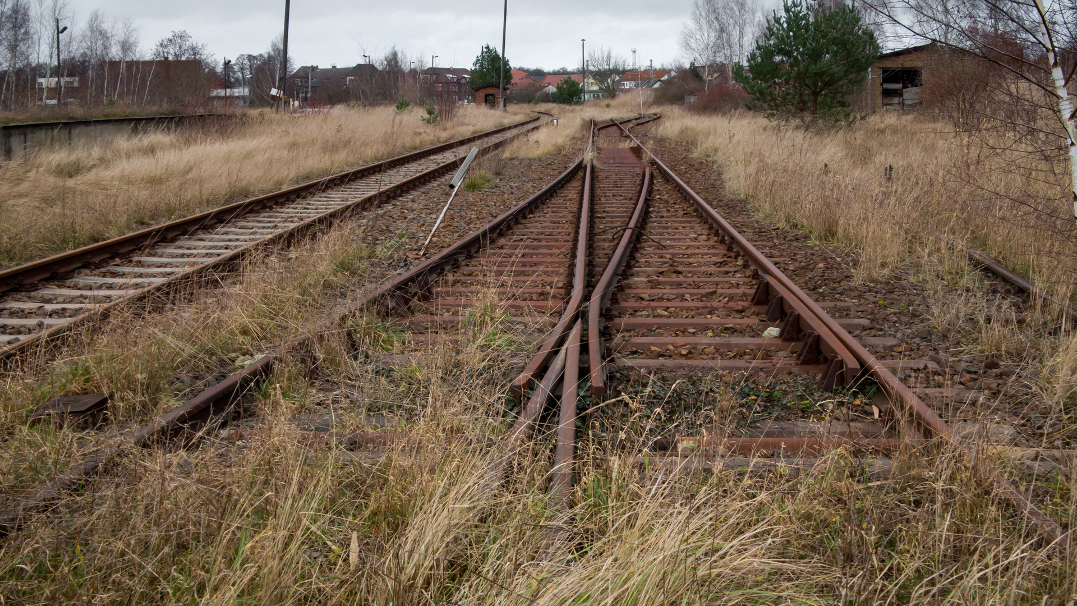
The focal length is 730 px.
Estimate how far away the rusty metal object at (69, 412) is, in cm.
326.2
